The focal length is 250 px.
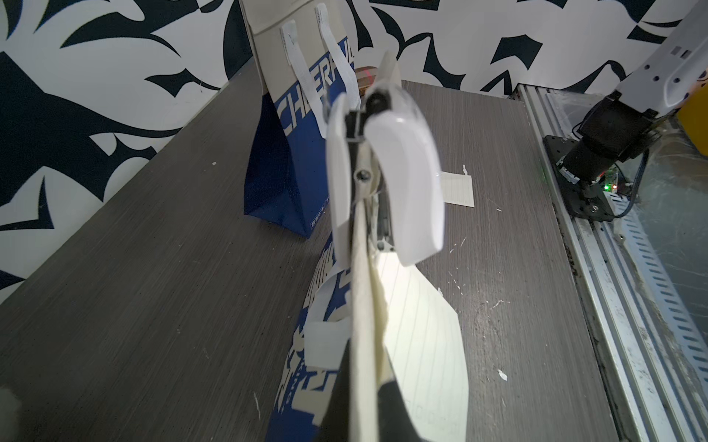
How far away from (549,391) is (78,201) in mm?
661

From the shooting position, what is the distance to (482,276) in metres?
0.348

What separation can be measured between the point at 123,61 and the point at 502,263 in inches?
25.63

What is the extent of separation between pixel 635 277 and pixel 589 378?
18.1 cm

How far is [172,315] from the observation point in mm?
295

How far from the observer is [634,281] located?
1.173ft

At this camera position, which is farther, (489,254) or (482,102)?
(482,102)

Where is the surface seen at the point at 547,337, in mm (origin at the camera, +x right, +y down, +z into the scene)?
(232, 147, 308)

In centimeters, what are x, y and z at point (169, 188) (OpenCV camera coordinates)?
(-31.2, -3.7, 40.1)

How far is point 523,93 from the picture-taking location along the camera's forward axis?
0.650 meters

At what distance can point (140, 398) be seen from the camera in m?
0.250

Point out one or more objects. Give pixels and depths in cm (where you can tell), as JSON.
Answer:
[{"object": "receipt", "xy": [421, 343]}, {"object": "small white stapler", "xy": [398, 172], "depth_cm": 6.3}]

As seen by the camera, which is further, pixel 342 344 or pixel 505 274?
pixel 505 274

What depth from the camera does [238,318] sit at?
29.8 centimetres

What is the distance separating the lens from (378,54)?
0.678m

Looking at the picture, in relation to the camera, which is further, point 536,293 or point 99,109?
point 99,109

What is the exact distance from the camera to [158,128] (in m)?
0.460

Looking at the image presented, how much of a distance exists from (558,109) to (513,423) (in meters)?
0.650
